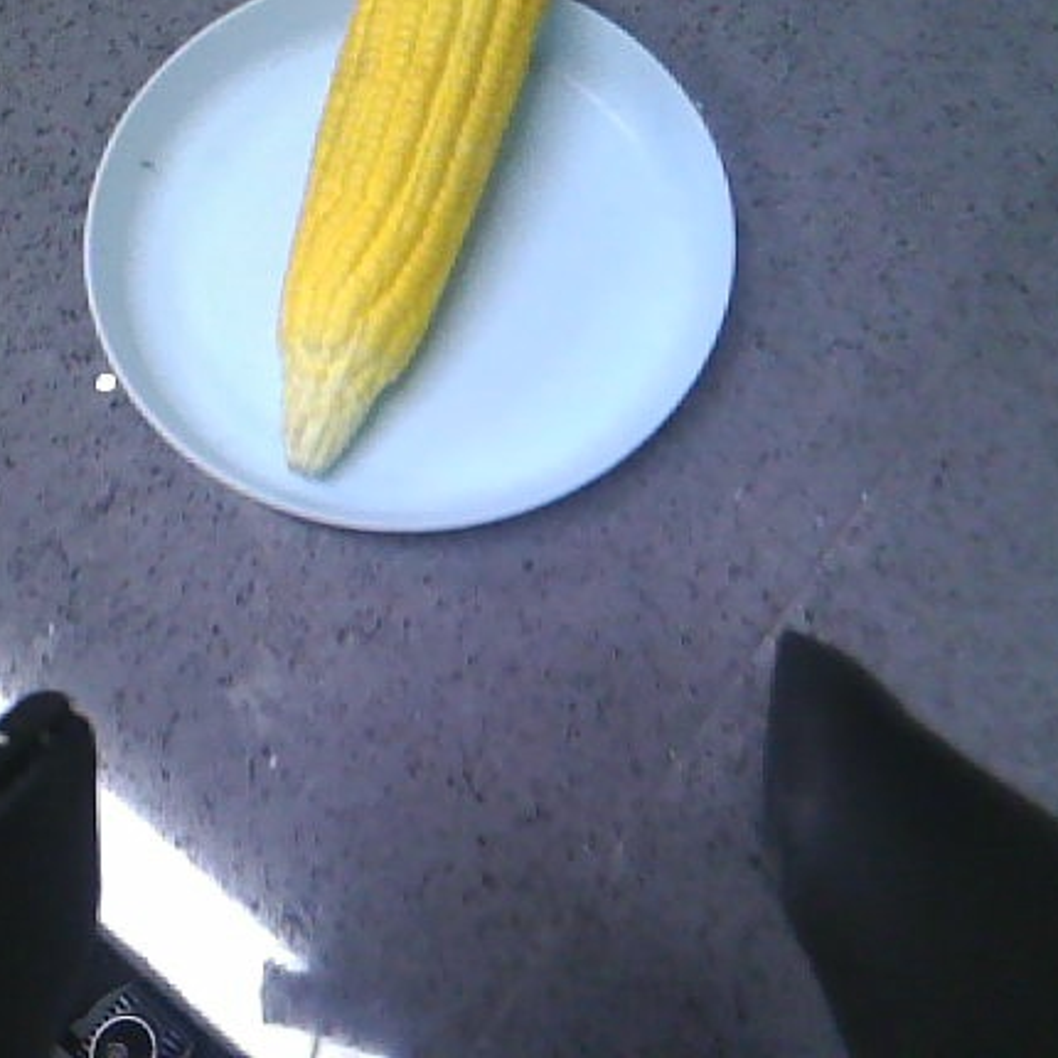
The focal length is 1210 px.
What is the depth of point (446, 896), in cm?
30.4
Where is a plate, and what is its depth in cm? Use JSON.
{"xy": [579, 318], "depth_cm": 35.4}
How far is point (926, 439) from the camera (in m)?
0.343
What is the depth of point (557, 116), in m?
0.376
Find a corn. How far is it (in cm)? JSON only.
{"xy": [436, 50], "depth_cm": 32.2}
